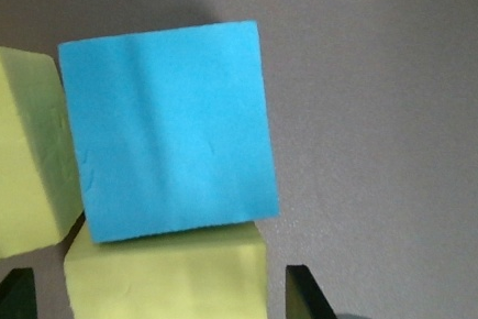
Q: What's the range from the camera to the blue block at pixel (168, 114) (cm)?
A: About 12.7 cm from the camera.
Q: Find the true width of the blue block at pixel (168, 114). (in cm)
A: 5.8 cm
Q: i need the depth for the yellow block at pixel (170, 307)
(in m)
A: The yellow block at pixel (170, 307) sits about 0.131 m away.
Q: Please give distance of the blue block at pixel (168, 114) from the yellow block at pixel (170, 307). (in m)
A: Just about 0.060 m.
